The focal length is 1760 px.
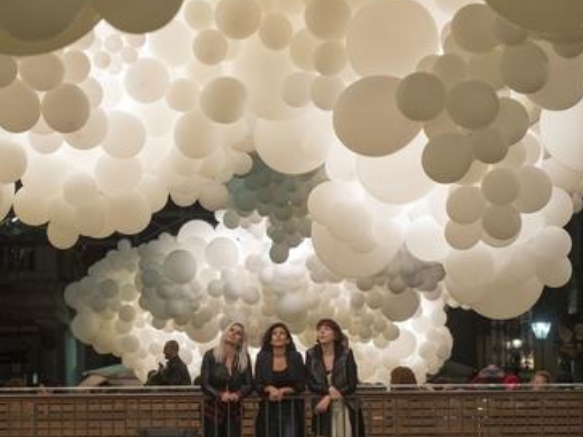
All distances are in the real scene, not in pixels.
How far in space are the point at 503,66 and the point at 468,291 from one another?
1.89 metres

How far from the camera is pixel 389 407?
14.1m

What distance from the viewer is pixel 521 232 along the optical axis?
278 inches

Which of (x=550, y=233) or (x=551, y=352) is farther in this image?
(x=551, y=352)

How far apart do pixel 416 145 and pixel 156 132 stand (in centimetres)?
189

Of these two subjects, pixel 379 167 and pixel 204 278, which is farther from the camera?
pixel 204 278

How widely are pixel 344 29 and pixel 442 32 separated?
1.72 ft

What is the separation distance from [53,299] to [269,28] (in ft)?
143

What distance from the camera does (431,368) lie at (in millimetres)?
19378

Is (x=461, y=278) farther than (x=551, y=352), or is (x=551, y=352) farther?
(x=551, y=352)

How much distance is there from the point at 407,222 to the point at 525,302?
0.60m

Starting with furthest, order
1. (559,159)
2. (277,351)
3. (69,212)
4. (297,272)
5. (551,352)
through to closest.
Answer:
(551,352) > (297,272) > (277,351) > (69,212) > (559,159)

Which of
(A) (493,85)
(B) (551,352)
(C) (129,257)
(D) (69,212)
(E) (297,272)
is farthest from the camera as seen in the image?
(B) (551,352)

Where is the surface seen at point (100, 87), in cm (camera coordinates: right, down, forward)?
(-80, -55, 730)

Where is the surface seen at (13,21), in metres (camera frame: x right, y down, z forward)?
(-0.61, -0.43, 3.82)

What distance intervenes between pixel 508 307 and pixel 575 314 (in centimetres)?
3659

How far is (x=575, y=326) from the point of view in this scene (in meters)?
41.7

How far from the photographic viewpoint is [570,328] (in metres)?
43.4

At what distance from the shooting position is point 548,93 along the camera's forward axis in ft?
18.6

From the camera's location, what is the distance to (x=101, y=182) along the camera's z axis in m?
7.82

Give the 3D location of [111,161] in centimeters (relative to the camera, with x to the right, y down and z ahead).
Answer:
(-80, -25, 777)

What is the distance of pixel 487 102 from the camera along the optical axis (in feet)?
18.2

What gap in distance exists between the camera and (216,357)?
12.9 m
